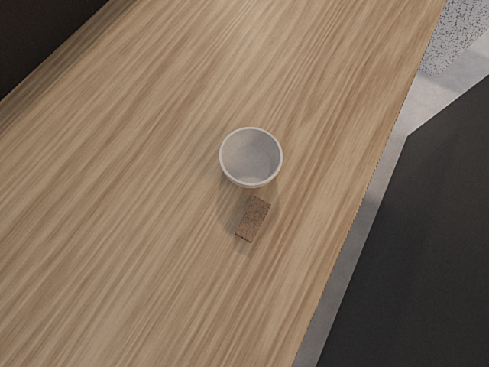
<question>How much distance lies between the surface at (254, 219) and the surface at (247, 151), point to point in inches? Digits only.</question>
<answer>5.0</answer>
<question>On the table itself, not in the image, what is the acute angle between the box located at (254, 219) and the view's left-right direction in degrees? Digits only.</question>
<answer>62</answer>
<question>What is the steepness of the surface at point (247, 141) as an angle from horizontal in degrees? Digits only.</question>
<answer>70</answer>
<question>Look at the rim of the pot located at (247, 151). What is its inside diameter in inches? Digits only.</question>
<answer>3.8</answer>
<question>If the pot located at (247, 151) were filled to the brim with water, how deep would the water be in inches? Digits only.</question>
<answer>1.7</answer>
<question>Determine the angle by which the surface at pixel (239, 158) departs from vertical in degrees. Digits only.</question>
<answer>90</answer>
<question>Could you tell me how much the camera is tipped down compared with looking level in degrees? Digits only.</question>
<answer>71</answer>
